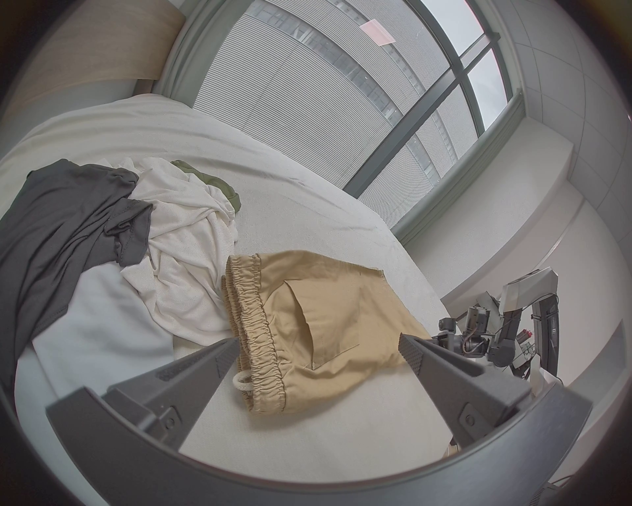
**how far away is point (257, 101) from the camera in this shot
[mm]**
787 mm

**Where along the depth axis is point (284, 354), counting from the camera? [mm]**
140 mm

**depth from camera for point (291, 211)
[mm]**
456 mm

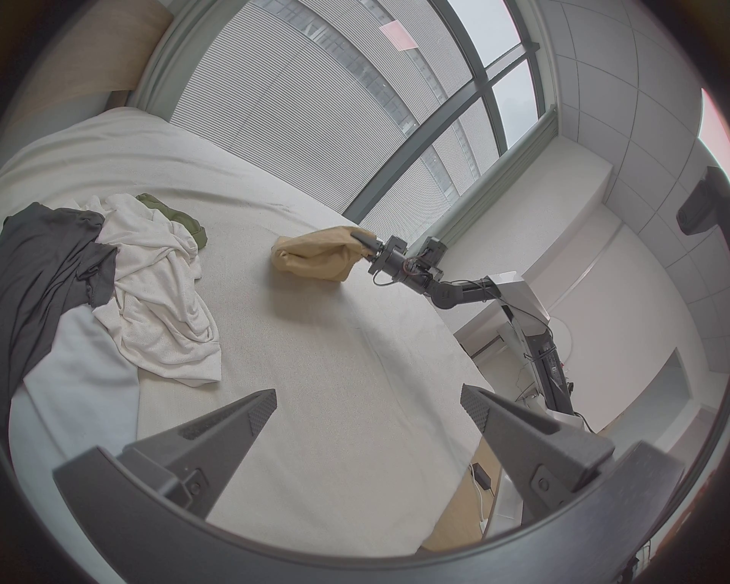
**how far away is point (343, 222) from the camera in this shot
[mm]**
1192 mm

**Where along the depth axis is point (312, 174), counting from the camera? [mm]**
1142 mm

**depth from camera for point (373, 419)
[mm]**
320 mm

